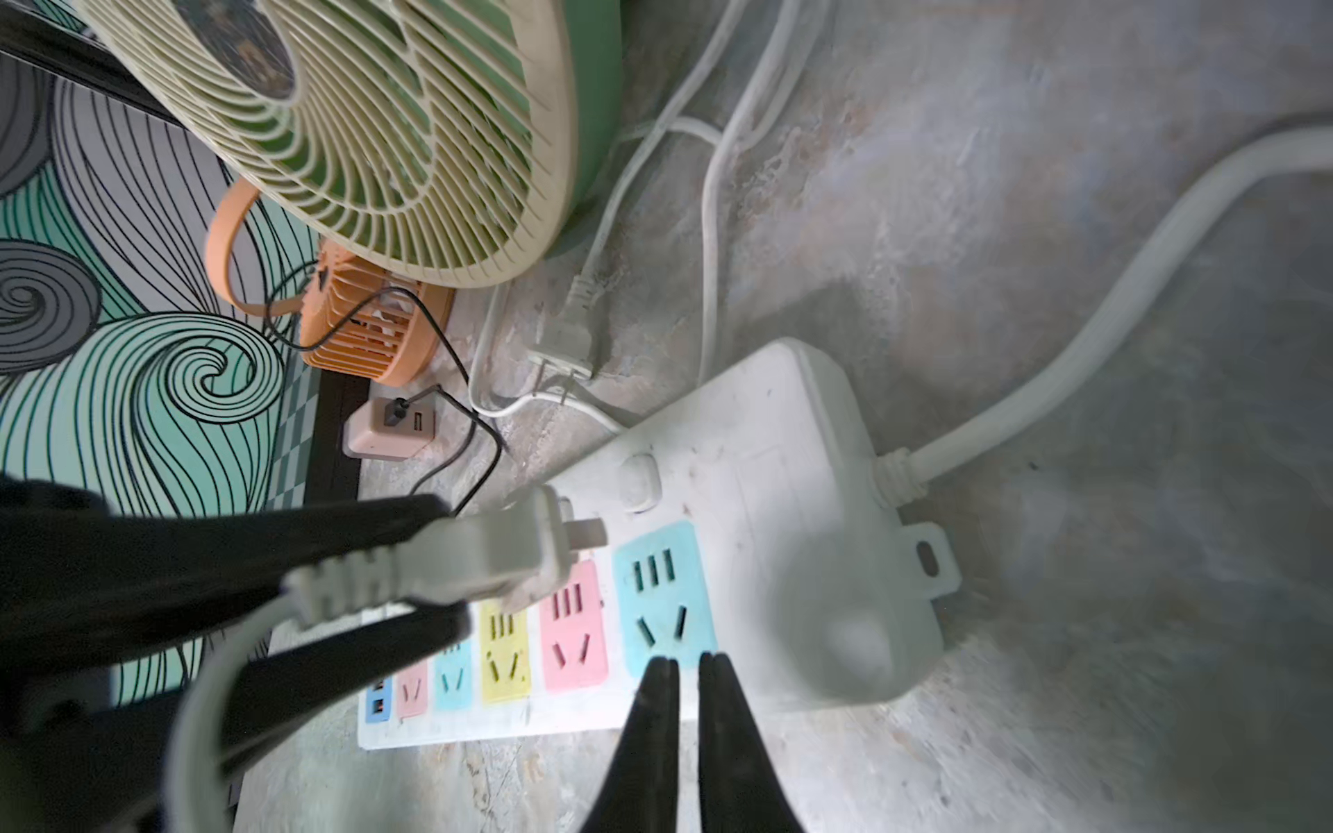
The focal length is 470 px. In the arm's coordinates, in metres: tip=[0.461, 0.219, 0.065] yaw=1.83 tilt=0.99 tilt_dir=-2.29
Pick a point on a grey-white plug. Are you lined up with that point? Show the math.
Grey-white plug: at (497, 550)
Going straight down, the gripper lands at: (751, 660)
Error right in the image ≈ -0.019 m
Error up in the image ≈ 0.022 m
Image right, in the arm's axes = (cos(yaw), sin(yaw)) = (cos(1.83), sin(1.83)) = (-0.256, 0.967)
Image up, in the arm's axes = (-sin(yaw), cos(yaw)) = (-0.967, -0.256)
Move = error right × image right + error up × image up = -0.019 × (-0.256, 0.967) + 0.022 × (-0.967, -0.256) = (-0.016, -0.024) m
New position = tip + move = (0.461, 0.219) + (-0.016, -0.024) = (0.445, 0.195) m
Distance to move = √((-0.016)² + (-0.024)²) = 0.029 m
Lined up (within 0.02 m)? 0.029 ≥ 0.02, so no
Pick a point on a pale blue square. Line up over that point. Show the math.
Pale blue square: at (652, 598)
Going straight down, the gripper lands at: (751, 660)
Error right in the image ≈ -0.032 m
Error up in the image ≈ 0.012 m
Image right, in the arm's axes = (cos(yaw), sin(yaw)) = (cos(1.83), sin(1.83)) = (-0.256, 0.967)
Image up, in the arm's axes = (-sin(yaw), cos(yaw)) = (-0.967, -0.256)
Move = error right × image right + error up × image up = -0.032 × (-0.256, 0.967) + 0.012 × (-0.967, -0.256) = (-0.003, -0.034) m
New position = tip + move = (0.461, 0.219) + (-0.003, -0.034) = (0.458, 0.185) m
Distance to move = √((-0.003)² + (-0.034)²) = 0.034 m
Already lined up (within 0.02 m)? 0.034 ≥ 0.02, so no
